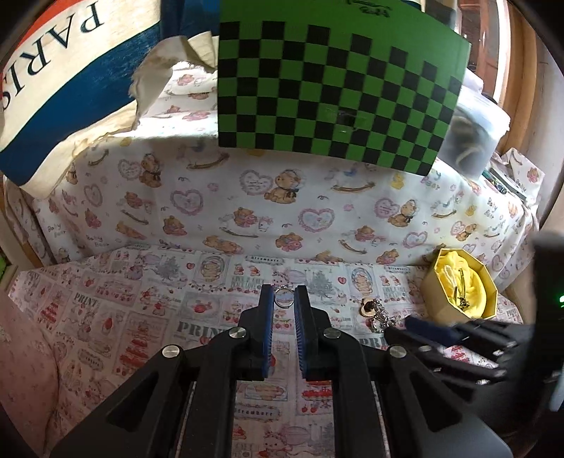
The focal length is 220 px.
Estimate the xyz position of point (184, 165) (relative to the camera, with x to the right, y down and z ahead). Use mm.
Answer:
(-86, -62, 174)

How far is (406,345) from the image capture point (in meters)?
0.129

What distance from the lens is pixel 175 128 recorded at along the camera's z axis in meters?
0.170

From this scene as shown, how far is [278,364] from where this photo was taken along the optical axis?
0.542ft

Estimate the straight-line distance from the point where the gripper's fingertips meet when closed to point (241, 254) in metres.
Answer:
0.131

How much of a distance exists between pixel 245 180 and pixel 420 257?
0.821 feet

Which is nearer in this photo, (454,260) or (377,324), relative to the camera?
(377,324)

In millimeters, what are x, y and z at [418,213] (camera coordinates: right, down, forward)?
(155, -24, 206)

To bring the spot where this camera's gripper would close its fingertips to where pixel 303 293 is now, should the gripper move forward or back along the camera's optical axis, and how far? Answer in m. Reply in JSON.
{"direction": "back", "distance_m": 0.019}

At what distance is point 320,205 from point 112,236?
0.276 m

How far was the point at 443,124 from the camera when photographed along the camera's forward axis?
11.5cm

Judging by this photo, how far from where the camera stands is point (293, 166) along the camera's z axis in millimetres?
176

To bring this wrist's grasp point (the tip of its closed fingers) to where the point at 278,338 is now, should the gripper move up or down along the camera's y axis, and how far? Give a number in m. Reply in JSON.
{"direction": "down", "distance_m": 0.060}

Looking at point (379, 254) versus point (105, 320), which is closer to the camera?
point (105, 320)

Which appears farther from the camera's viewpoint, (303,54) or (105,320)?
(105,320)

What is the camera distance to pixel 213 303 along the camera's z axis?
20.1 cm

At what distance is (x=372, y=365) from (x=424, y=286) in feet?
0.752

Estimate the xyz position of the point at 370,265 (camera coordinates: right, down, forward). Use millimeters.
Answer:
(115, 39, 259)

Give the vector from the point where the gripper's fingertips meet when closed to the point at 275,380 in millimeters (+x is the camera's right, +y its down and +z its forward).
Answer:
(-4, 89, 24)

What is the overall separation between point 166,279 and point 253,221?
0.119 metres

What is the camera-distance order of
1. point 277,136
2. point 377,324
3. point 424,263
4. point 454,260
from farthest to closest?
1. point 424,263
2. point 454,260
3. point 377,324
4. point 277,136

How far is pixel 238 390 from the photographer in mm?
143

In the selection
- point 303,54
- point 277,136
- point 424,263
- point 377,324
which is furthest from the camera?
point 424,263

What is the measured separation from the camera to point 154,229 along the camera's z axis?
0.750ft

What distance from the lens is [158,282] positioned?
8.26 inches

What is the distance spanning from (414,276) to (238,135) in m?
0.272

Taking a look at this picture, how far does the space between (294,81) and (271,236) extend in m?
0.159
